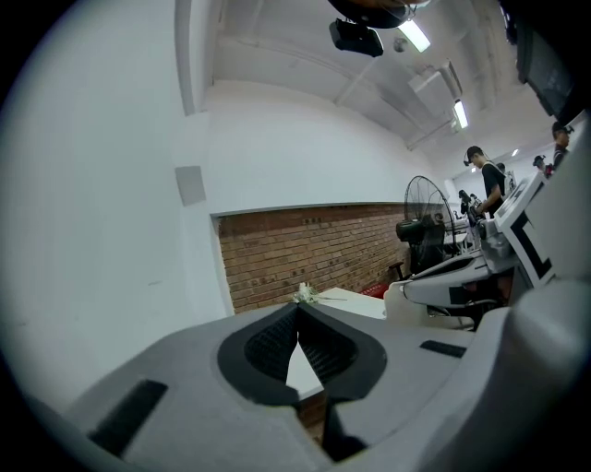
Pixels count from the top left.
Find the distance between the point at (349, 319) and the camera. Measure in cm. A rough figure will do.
Maybe 8 cm.
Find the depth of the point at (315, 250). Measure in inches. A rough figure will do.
Somewhere near 48 in.
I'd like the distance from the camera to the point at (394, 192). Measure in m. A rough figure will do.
Roughly 1.71 m from the viewpoint.
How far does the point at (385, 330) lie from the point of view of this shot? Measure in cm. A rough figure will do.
The depth is 6 cm.
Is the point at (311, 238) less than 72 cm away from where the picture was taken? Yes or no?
no
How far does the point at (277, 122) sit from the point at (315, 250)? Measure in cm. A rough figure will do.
approx 130 cm
